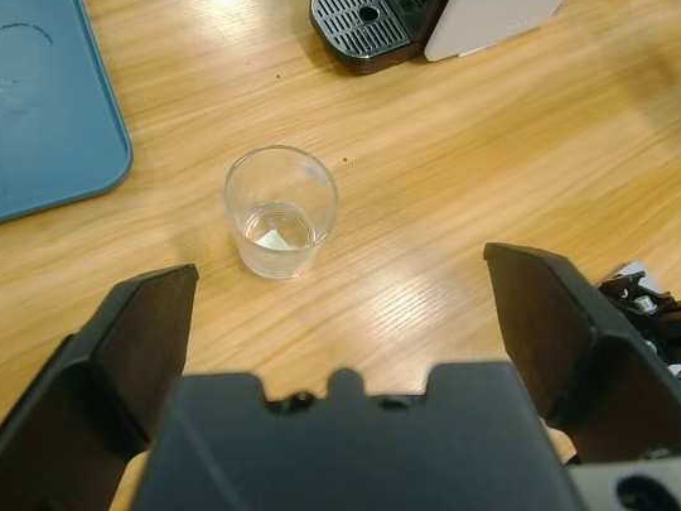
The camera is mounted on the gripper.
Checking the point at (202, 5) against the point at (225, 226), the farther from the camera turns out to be the point at (202, 5).
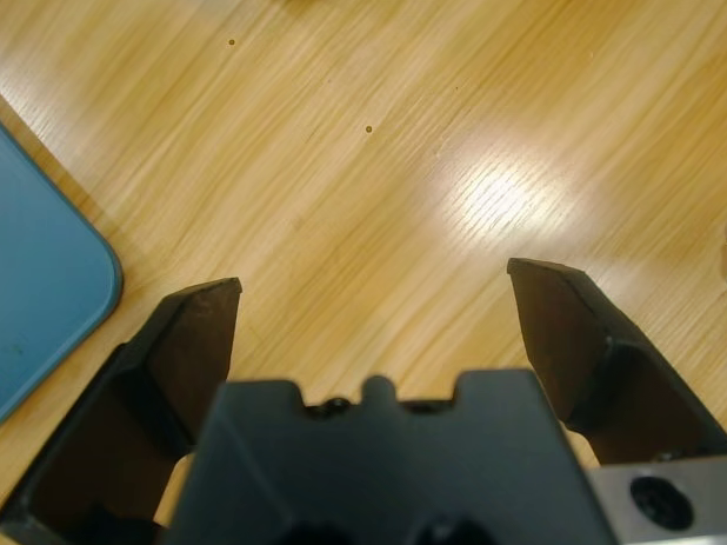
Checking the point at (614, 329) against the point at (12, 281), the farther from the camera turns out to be the point at (12, 281).
